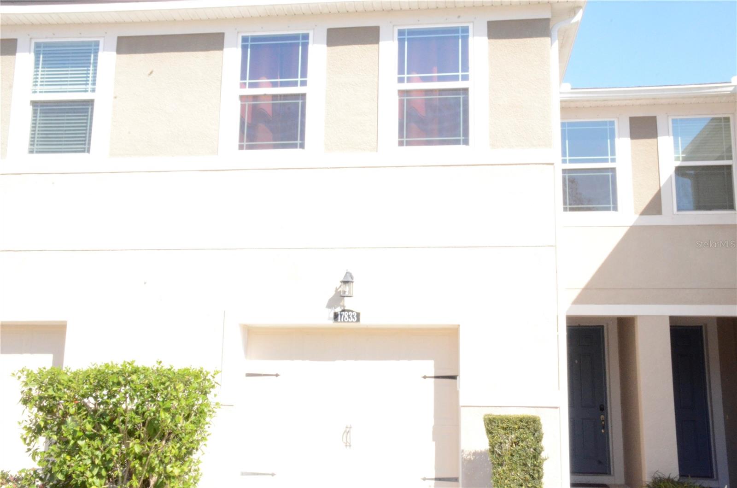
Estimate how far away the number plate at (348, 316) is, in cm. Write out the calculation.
Edges: (333, 315), (360, 316)
Actual size: about 30.1 cm
Apparent size = sqrt((360 - 333)^2 + (316 - 315)^2) = 27 px
Focal length: about 800 px
Depth = focal length * actual size / apparent size = 800 * 30.1 / 27 = 891.9 cm
